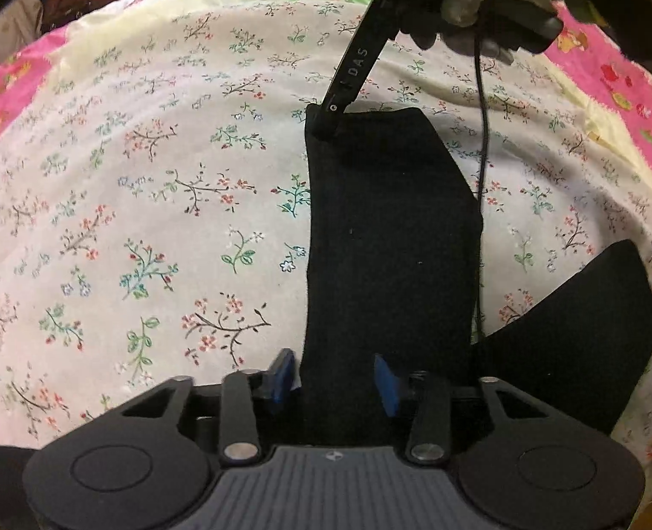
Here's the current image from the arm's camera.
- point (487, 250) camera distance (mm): 230
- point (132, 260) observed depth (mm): 195
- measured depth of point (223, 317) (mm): 186
